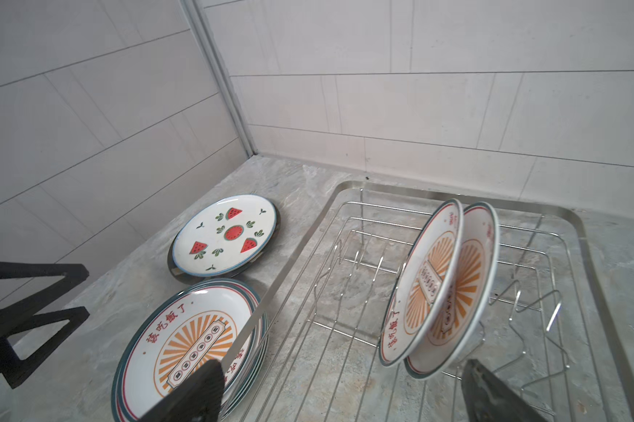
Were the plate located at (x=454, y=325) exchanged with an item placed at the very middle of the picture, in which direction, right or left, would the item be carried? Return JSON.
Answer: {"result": "right"}
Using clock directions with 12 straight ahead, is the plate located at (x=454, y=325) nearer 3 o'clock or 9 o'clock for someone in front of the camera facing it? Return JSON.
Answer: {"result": "9 o'clock"}
